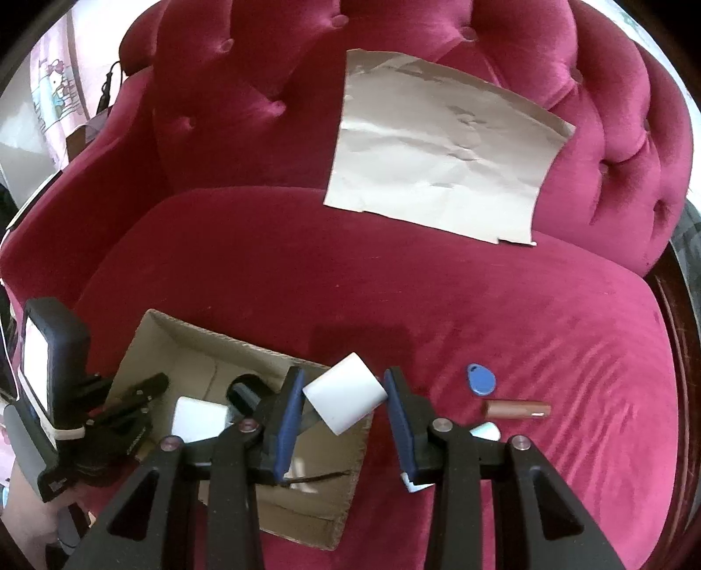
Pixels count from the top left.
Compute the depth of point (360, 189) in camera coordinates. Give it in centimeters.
35.3 cm
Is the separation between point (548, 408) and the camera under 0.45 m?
yes
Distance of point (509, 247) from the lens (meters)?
0.317 m
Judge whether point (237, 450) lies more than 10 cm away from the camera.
no
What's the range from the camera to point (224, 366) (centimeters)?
23.9 cm
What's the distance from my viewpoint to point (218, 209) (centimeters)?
38.2 cm
